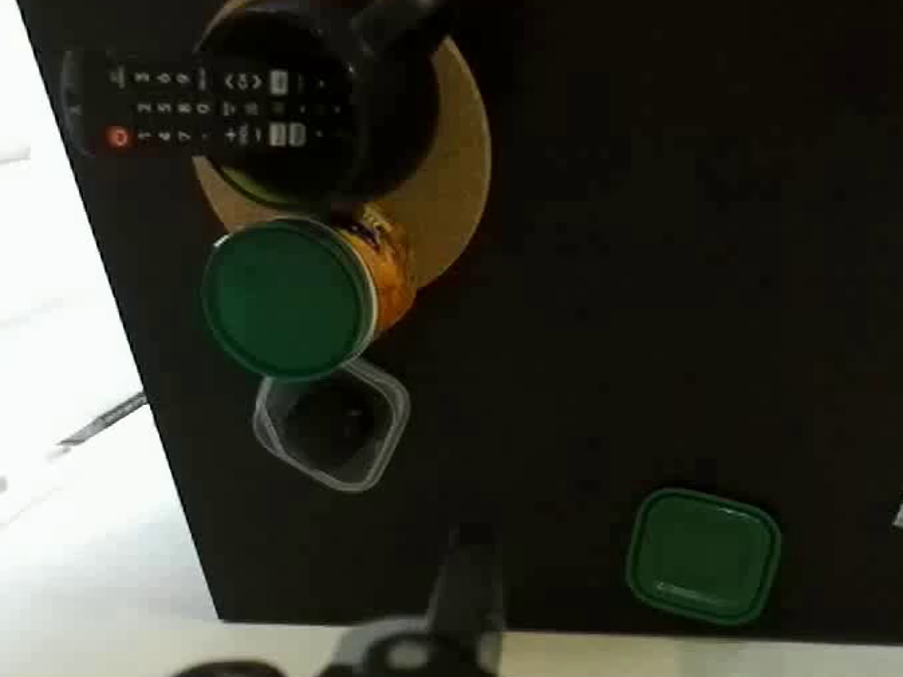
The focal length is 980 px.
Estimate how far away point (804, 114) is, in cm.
49.8
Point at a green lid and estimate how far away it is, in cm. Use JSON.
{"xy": [706, 539], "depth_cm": 62.0}
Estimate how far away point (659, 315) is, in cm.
56.4
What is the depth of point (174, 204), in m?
0.60
